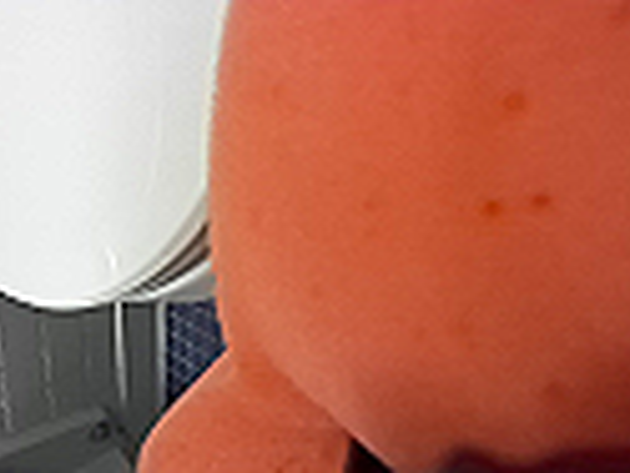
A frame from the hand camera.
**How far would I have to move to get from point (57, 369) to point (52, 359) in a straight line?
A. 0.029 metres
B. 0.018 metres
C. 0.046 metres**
A

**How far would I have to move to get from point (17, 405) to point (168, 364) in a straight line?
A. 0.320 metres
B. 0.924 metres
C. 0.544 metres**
A

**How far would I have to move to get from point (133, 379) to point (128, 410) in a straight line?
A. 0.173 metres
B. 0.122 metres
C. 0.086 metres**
C

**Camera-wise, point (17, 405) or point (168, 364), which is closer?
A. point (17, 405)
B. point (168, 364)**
A

